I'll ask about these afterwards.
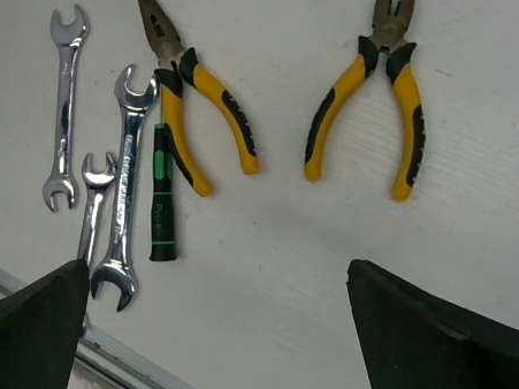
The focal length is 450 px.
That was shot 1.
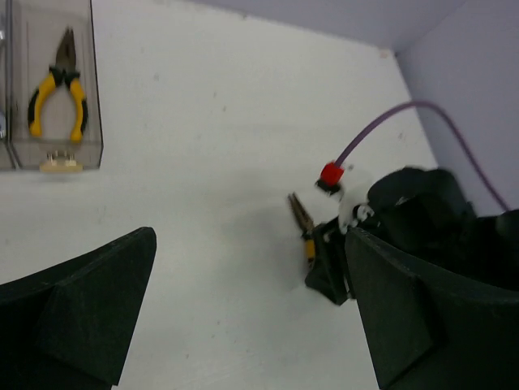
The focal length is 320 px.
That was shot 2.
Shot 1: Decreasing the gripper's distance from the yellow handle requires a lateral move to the right.
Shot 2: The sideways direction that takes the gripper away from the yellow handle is right.
